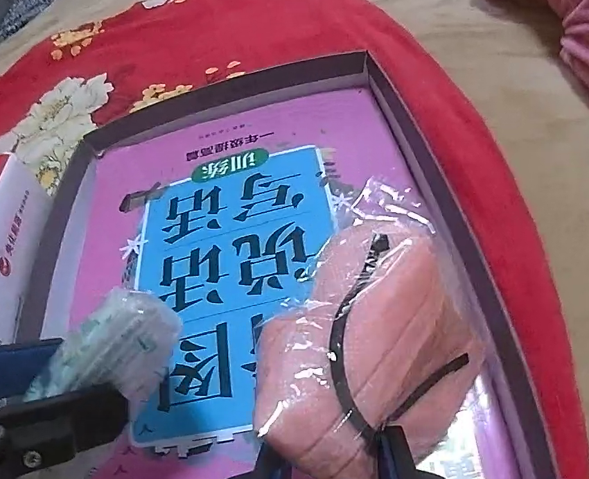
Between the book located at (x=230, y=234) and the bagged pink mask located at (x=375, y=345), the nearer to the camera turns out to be the bagged pink mask.
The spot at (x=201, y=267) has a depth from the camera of 22.4cm.
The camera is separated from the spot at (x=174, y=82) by 39.6cm.
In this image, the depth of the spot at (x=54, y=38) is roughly 57.8cm.
